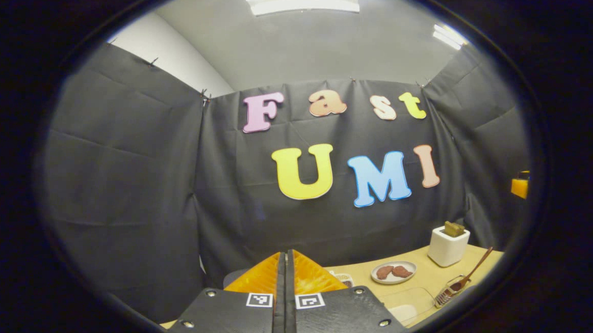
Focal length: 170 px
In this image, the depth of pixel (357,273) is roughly twenty-one inches.
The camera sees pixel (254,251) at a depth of thirty-one inches.
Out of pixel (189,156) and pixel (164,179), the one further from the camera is pixel (189,156).
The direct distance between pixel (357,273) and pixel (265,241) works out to twenty-one inches.
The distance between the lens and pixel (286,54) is eighty-four inches.
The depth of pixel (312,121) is forty inches.
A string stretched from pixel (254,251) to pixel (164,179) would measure twenty-eight inches.
